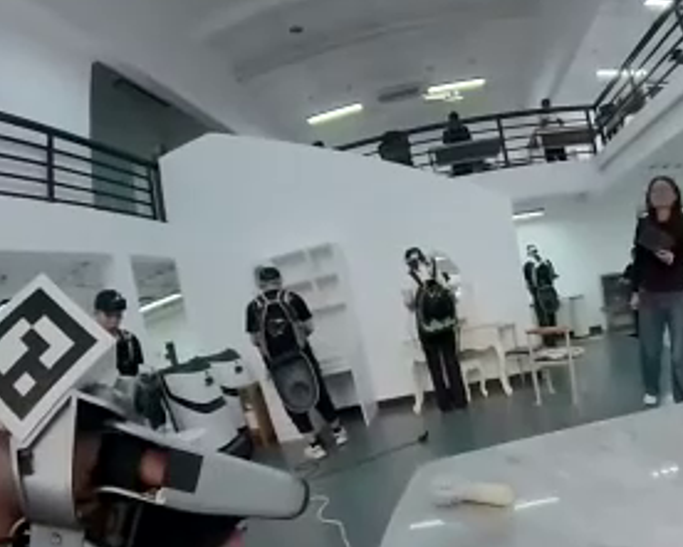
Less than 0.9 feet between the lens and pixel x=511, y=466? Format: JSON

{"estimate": false}

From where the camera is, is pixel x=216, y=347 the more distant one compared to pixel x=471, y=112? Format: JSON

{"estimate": false}

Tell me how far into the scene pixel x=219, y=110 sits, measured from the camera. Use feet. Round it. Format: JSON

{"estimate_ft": 22}

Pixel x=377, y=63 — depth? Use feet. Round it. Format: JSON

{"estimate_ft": 23}

